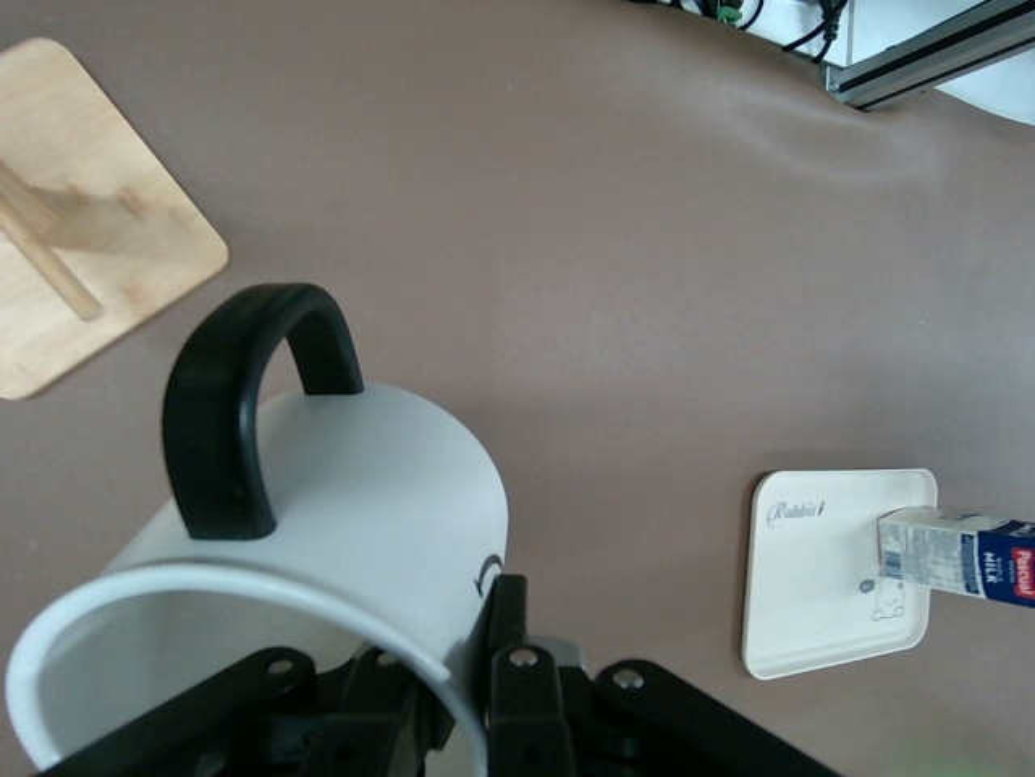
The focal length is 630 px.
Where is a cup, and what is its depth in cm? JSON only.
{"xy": [354, 486], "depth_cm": 12.5}
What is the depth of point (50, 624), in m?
0.109
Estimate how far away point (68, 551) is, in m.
0.394
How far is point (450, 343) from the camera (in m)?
0.501
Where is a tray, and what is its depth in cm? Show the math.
Pixel: (809, 583)
Endpoints: (839, 471), (839, 662)
Size in the image = 662 − 471 = 191 px
Actual size ≈ 22.2 cm
Distance = focal length × actual size / size in the image = 630 × 22.2 / 191 = 73.2 cm
